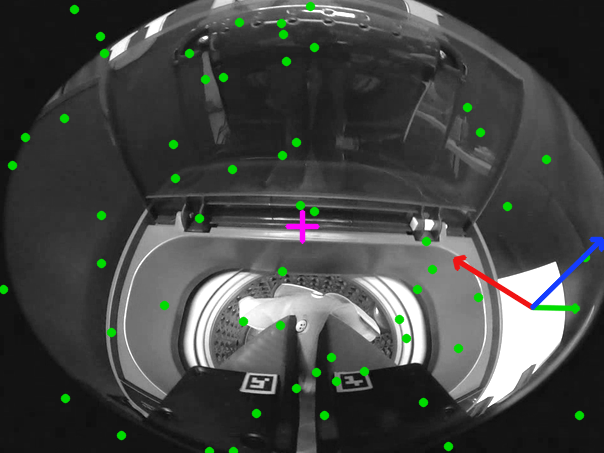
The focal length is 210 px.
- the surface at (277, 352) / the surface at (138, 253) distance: 0.171 m.
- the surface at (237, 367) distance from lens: 0.071 m.
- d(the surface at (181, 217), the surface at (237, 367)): 0.165 m.
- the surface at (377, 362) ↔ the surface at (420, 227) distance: 0.200 m.
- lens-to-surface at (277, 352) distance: 0.089 m.
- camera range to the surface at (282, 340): 0.103 m.
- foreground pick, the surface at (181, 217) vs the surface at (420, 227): The surface at (181, 217).
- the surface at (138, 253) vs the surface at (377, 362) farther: The surface at (138, 253).
